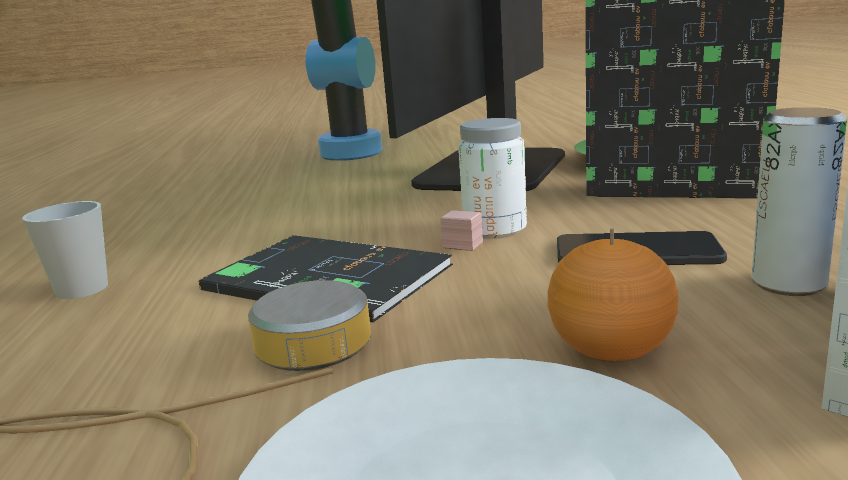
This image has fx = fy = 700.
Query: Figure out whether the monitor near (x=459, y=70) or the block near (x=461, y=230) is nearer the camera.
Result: block
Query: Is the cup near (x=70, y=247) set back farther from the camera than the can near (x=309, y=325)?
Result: yes
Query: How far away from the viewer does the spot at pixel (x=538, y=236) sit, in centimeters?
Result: 70.1
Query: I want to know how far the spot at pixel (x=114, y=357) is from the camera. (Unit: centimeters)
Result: 51.9
